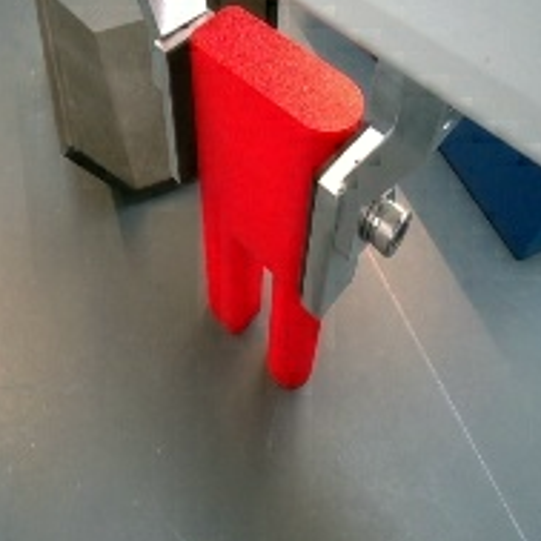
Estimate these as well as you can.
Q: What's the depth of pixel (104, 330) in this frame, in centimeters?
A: approximately 19.7 cm
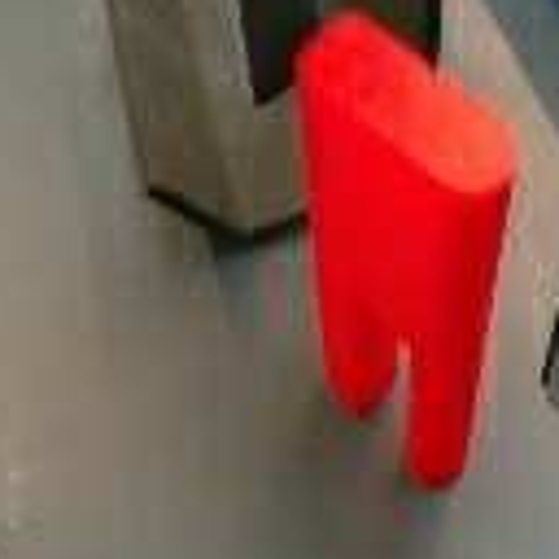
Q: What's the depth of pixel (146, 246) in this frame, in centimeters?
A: approximately 27.1 cm
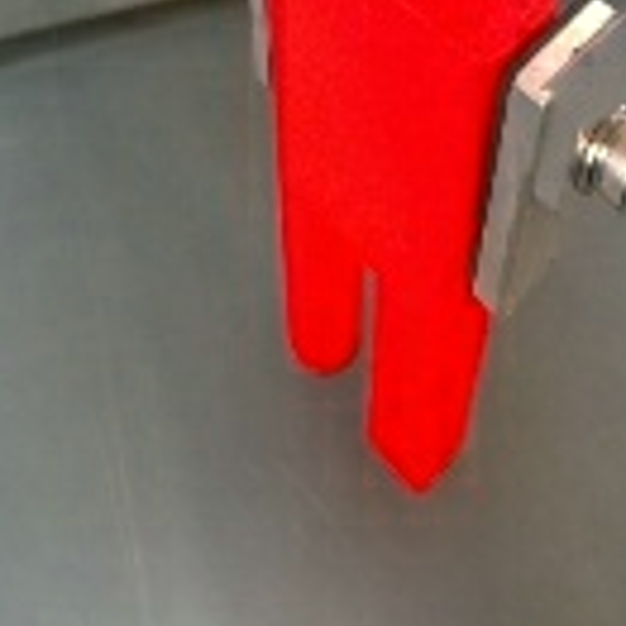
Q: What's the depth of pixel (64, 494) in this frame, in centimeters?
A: approximately 18.5 cm
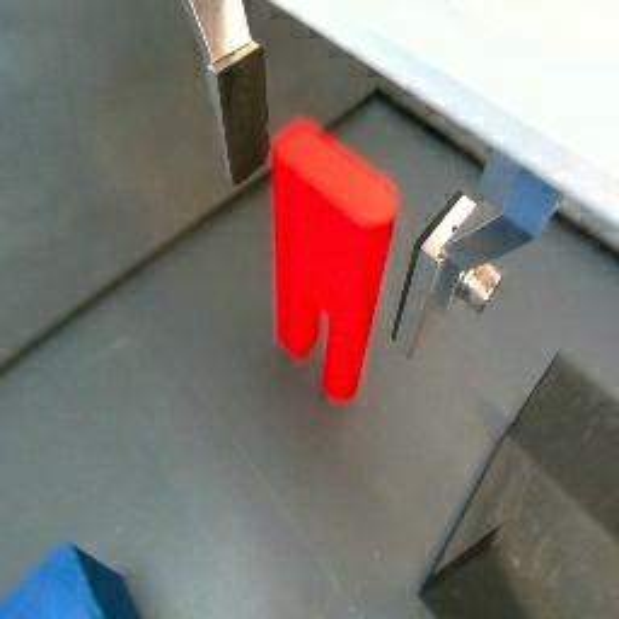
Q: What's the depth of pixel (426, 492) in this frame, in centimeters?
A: approximately 18.7 cm
